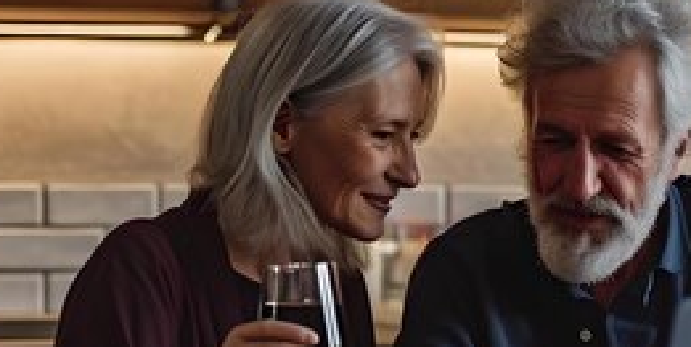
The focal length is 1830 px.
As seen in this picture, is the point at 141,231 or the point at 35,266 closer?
the point at 141,231

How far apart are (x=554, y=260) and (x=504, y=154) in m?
1.92

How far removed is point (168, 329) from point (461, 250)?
0.36 meters

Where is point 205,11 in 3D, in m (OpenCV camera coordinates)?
(-0.27, -0.31, 3.53)

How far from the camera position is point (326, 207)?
7.06 ft

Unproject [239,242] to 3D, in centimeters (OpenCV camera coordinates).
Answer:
(-12, 8, 210)

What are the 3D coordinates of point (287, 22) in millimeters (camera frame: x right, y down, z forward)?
(-67, -174, 2134)

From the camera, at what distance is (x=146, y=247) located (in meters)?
2.03

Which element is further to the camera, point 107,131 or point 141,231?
point 107,131

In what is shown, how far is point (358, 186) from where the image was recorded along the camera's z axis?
214 centimetres

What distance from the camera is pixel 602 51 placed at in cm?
206

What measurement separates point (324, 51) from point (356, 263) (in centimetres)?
26

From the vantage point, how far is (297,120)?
6.99 feet

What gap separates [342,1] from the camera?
7.03ft

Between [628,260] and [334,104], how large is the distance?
0.39 metres

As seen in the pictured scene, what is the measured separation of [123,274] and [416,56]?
44cm

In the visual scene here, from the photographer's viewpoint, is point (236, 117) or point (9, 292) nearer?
point (236, 117)

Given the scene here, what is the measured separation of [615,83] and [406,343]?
37 centimetres

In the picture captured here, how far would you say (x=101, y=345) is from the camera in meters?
1.92

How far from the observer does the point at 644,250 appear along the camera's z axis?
2.18 m

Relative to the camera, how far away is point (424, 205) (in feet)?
12.8
